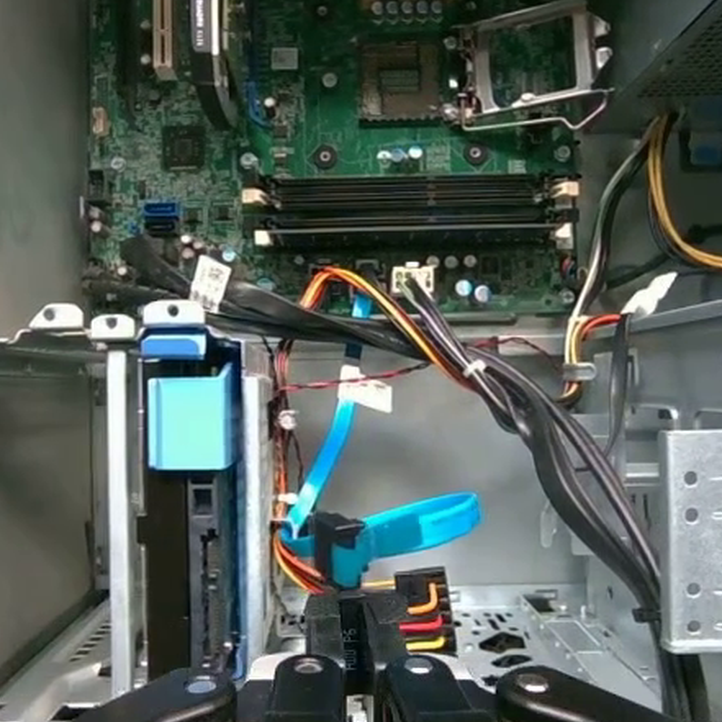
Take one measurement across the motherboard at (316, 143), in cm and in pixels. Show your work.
Physical size ≈ 24.4 cm
Opposite edges: (91, 141), (577, 146)
Apparent size = √((577 - 91)² + (146 - 141)²) = 486 px
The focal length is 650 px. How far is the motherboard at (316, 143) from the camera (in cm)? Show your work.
Depth = focal length · physical size / apparent size = 650 · 24.4 / 486 = 32.6 cm
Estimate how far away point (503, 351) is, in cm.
32.8
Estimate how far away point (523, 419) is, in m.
0.257
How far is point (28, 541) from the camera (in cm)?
25.9
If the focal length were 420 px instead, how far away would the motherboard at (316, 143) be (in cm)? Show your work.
Depth = focal length · physical size / apparent size = 420 · 24.4 / 486 = 21.1 cm
